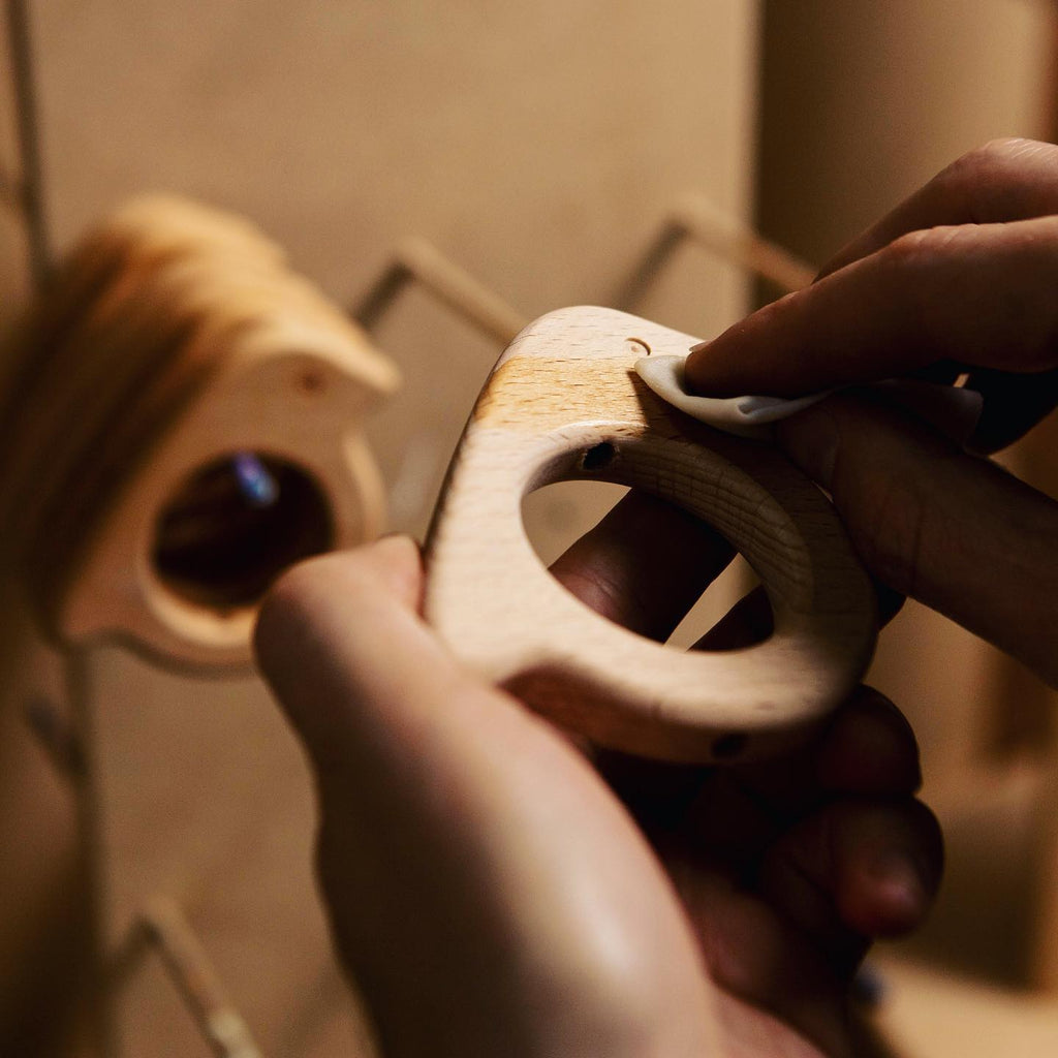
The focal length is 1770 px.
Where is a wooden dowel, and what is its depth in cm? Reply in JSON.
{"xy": [719, 245], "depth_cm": 51.9}
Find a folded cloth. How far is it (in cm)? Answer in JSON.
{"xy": [768, 410], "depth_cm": 27.9}
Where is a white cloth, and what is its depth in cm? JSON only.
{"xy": [719, 407], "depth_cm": 27.9}
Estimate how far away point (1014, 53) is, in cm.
63.4
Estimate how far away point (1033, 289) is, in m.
0.256
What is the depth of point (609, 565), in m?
0.293
